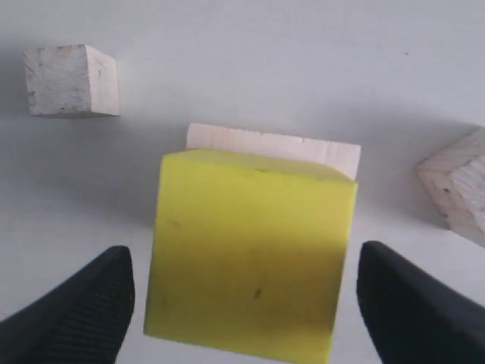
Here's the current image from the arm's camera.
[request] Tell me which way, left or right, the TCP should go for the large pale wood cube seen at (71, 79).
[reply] Pretty sure it's left.
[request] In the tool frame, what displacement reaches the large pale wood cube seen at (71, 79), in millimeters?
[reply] Measured from the fingertips in the gripper's own frame, the large pale wood cube seen at (71, 79) lies 98 millimeters to the left, 45 millimeters up and 123 millimeters forward.
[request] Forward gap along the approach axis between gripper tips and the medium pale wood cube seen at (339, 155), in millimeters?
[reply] About 58 millimeters.
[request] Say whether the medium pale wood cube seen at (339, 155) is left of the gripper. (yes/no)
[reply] No
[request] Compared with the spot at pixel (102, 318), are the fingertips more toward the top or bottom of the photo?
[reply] The fingertips are nearer the top of the photo than the spot at pixel (102, 318).
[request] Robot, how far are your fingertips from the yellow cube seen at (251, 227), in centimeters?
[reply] It's 1.7 centimeters.
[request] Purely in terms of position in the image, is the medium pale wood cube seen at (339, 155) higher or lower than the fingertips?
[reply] The medium pale wood cube seen at (339, 155) is higher in the image.
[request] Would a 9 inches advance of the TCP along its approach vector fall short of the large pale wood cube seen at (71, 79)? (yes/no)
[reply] No
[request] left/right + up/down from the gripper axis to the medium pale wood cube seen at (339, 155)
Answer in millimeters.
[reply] The gripper should go 43 millimeters to the right and 20 millimeters up.
